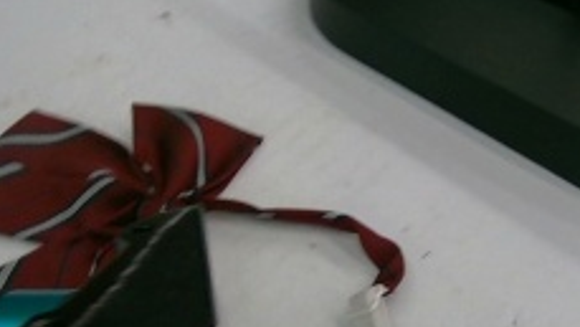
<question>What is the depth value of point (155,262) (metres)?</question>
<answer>About 0.082 metres</answer>
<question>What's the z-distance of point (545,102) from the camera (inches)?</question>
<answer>About 10.7 inches</answer>
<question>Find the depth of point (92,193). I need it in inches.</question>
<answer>About 9.2 inches</answer>
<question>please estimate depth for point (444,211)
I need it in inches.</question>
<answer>About 8.9 inches</answer>
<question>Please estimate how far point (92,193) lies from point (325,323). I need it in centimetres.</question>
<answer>About 10.7 centimetres</answer>
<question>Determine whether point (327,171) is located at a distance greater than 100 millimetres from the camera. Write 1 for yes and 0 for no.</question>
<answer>1</answer>
